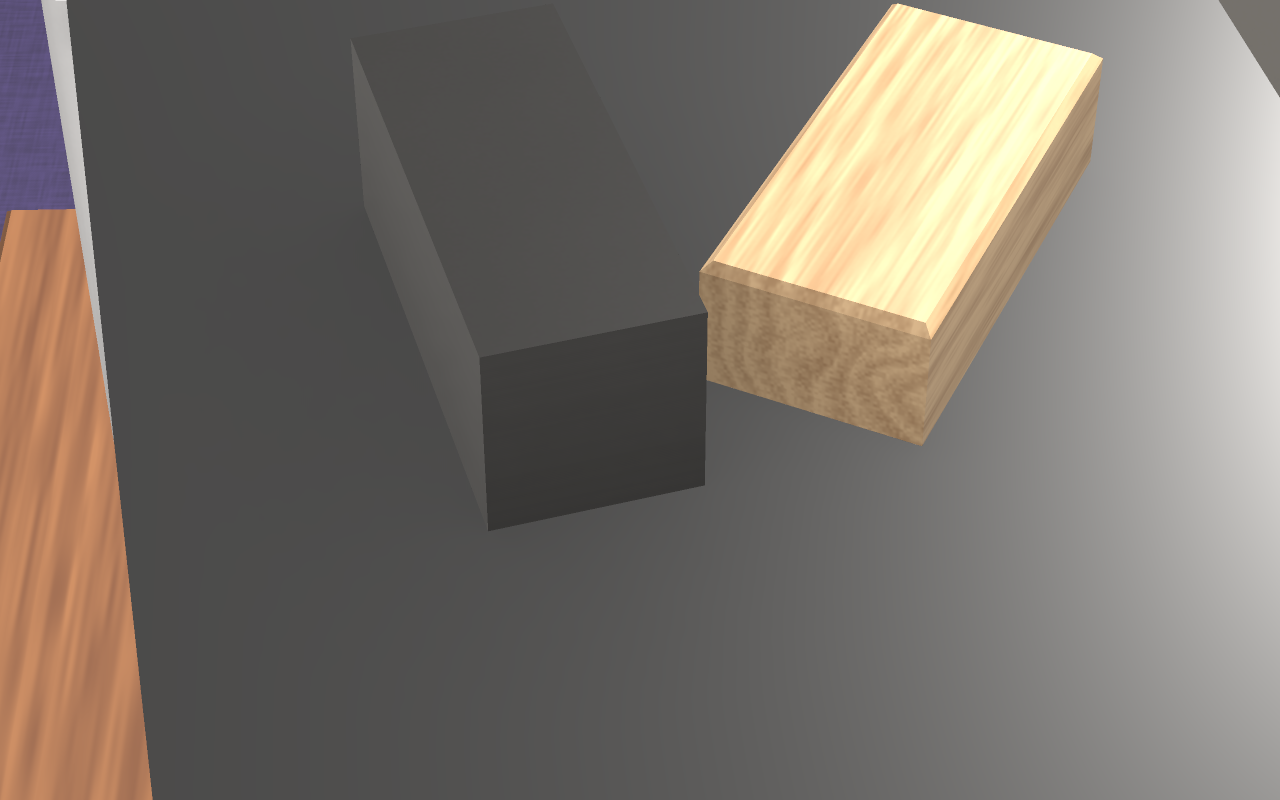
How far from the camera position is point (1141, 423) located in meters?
0.419

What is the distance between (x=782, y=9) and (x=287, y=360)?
0.118m

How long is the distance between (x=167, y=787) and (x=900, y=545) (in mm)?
104

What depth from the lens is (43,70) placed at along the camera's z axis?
214.1 centimetres

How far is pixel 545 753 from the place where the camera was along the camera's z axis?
1.224 feet

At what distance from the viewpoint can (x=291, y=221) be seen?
45.5cm

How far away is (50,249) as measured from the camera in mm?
894

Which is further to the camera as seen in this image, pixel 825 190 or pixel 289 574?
pixel 825 190

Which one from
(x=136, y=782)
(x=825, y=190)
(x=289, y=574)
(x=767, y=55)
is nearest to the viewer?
(x=289, y=574)

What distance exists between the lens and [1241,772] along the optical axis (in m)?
0.370

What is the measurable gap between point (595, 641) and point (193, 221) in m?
0.110

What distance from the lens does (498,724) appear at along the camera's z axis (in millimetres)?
377

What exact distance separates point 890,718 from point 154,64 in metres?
0.184

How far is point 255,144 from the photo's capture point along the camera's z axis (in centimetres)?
47.0

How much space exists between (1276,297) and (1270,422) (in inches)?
1.12

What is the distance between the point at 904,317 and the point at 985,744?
62 mm

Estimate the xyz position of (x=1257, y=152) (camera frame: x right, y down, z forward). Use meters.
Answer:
(0.098, -0.039, 0.467)

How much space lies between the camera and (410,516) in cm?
40.5

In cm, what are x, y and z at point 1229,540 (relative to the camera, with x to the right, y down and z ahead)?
(8.1, 1.9, 40.2)

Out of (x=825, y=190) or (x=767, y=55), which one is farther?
(x=767, y=55)

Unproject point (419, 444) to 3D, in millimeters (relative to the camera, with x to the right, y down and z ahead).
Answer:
(-31, 6, 416)

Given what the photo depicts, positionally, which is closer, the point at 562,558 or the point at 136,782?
the point at 562,558

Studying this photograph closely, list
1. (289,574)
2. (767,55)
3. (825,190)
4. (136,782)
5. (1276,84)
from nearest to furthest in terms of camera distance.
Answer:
(289,574)
(825,190)
(767,55)
(1276,84)
(136,782)
